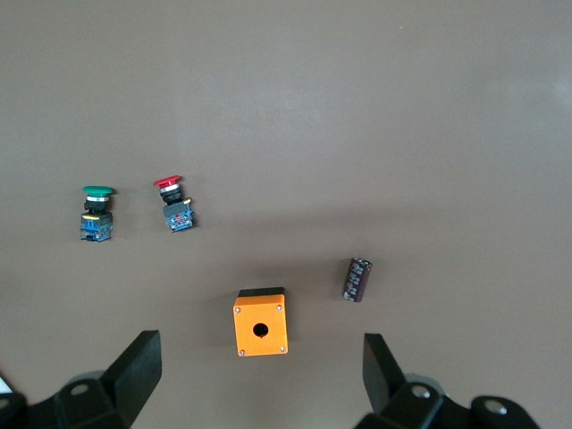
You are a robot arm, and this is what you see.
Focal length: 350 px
If the gripper were to line up with the red cap at (170, 180), would it shift left or right? Left.
fingers -> the green-capped button at (94, 191): lateral, vertical, depth (metres)? Left by 0.262 metres, then up by 0.056 metres, then forward by 0.337 metres.
How much higher or lower than the tool line is the red cap at (170, 180), as seen by the wrist camera (metres)? Up by 0.071 metres.
what's the forward distance to the red cap at (170, 180) from the fingertips along the approach axis
Report lengths in metres. 0.343 metres.
